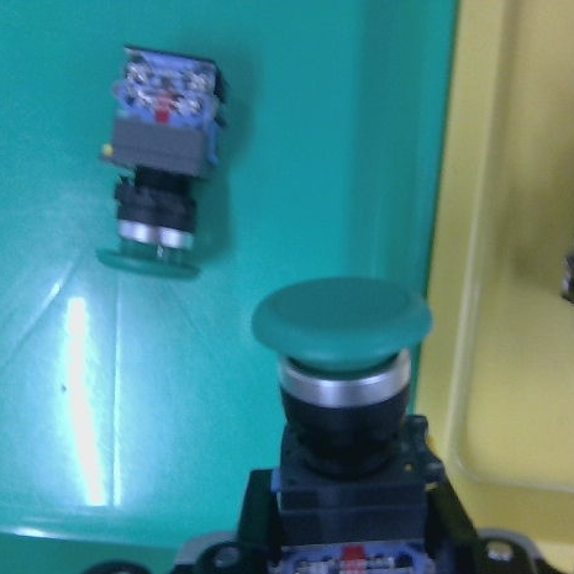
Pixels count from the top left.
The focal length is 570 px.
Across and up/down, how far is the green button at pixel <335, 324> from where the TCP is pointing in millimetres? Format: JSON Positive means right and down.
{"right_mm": -5, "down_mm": -55}

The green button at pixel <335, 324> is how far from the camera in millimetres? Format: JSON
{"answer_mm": 128}

